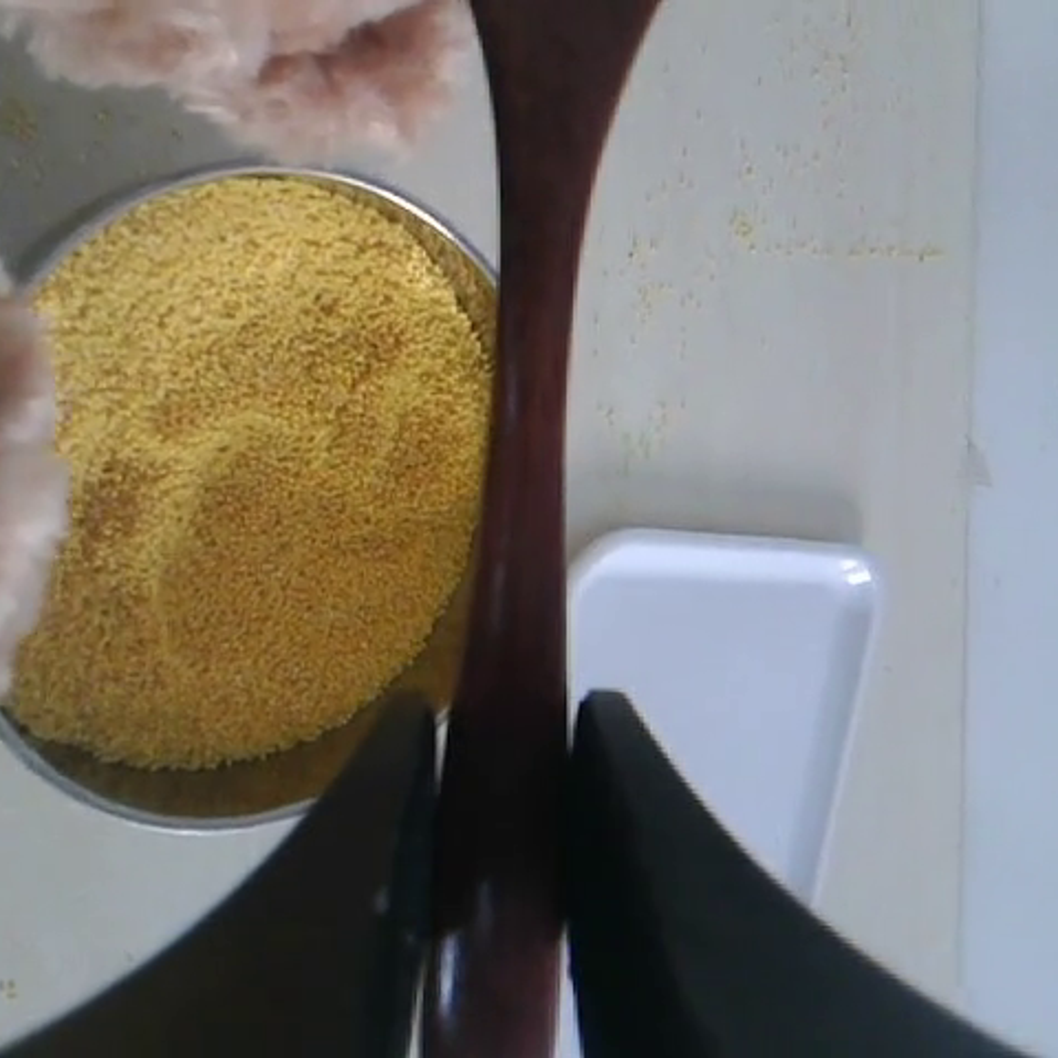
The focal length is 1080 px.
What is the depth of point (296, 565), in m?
0.260
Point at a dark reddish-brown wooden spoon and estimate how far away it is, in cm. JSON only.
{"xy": [527, 441], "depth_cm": 10.6}
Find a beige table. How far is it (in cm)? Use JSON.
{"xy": [735, 265], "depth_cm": 40.1}
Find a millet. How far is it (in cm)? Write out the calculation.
Position in the image: (250, 466)
Edge pixels: (229, 815), (273, 173)
Size in pixels = √((273 − 229)² + (815 − 173)²) = 644 px
Actual size ≈ 13.7 cm
Depth = focal length × actual size ÷ size in pixels = 1080 × 13.7 ÷ 644 = 23.0 cm
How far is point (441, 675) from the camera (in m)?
0.275
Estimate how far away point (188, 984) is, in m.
0.066
